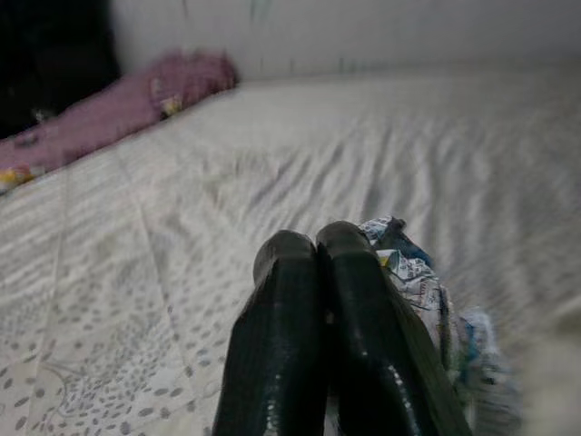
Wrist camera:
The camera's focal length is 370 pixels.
range to pixel <328, 122> (mm) = 793
pixel <118, 172> to pixel <176, 409> dist (mm) = 552
true distance pixel <328, 122> to pixel <226, 188> (mm) = 350
range to pixel <272, 160> (mm) = 615
distance from pixel <272, 160> to pixel <115, 157> (mm) = 371
depth to pixel <226, 188> (mm) = 535
depth reading for pixel <115, 157> (mm) = 769
depth of pixel <194, 136> (mm) = 835
